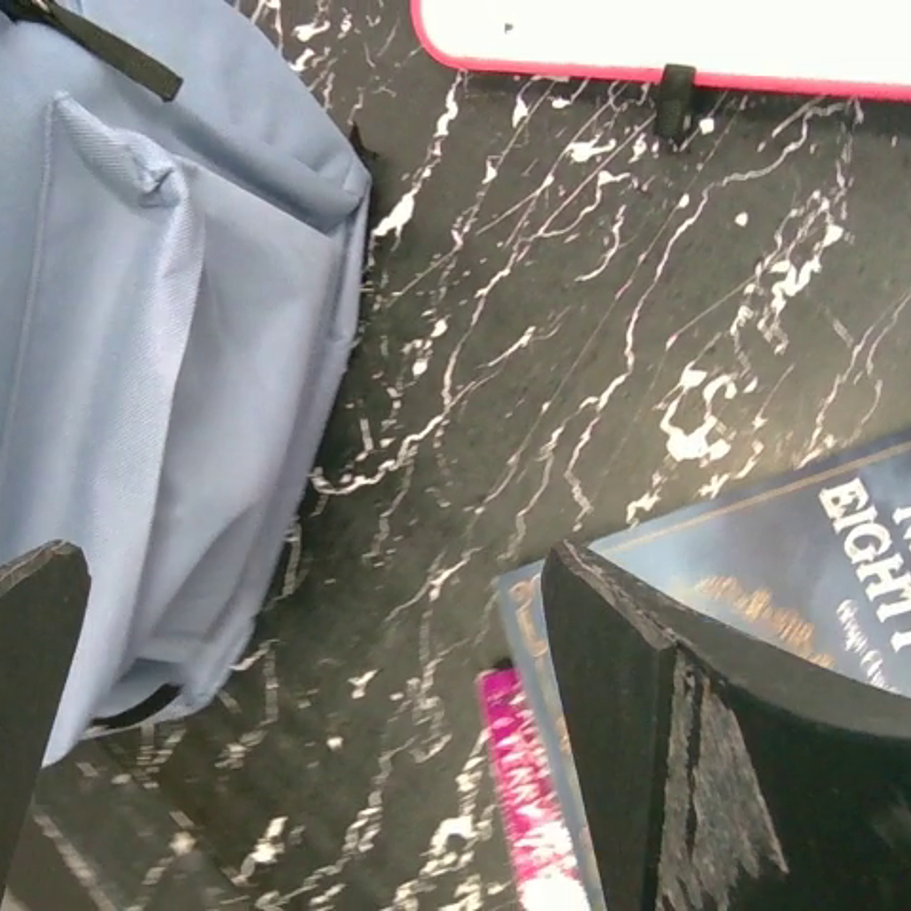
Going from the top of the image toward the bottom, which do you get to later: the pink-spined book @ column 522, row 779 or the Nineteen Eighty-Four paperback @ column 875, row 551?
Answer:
the pink-spined book
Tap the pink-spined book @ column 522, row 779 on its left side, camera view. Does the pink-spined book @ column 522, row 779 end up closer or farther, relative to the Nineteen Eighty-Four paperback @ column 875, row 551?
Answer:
closer
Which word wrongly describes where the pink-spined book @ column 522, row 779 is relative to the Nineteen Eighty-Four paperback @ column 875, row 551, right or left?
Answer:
right
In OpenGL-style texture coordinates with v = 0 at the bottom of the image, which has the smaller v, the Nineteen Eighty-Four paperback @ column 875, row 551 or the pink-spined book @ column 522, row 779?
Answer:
the pink-spined book
